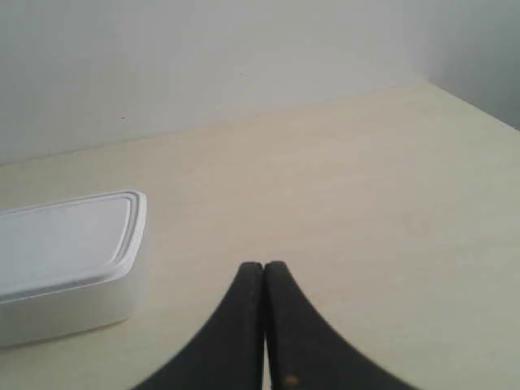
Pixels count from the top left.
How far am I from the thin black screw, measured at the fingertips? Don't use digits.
thin black screw not found
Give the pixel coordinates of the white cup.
not in view
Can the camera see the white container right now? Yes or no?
yes
